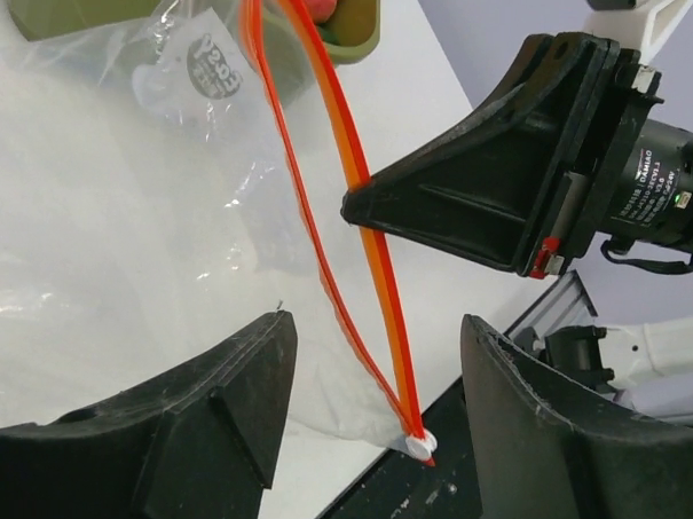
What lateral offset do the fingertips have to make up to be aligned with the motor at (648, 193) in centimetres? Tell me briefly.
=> Roughly 11.4 centimeters to the right.
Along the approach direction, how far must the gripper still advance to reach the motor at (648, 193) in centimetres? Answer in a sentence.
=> That'd be 7.8 centimeters.
